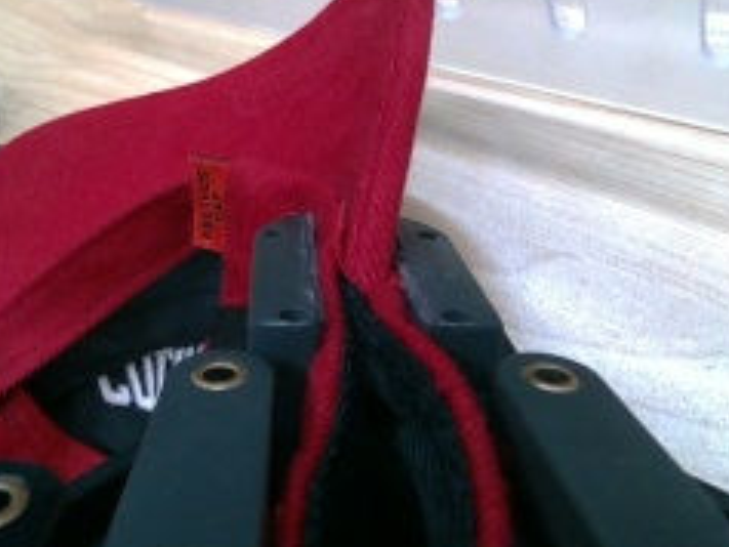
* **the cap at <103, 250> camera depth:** 0.19 meters
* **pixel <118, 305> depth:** 0.19 meters
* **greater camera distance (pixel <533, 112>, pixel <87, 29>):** Pixel <87, 29>
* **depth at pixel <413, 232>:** 0.12 meters
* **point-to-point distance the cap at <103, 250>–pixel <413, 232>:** 0.11 meters
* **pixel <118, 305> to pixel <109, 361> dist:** 0.02 meters
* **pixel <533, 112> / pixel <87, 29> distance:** 0.24 meters
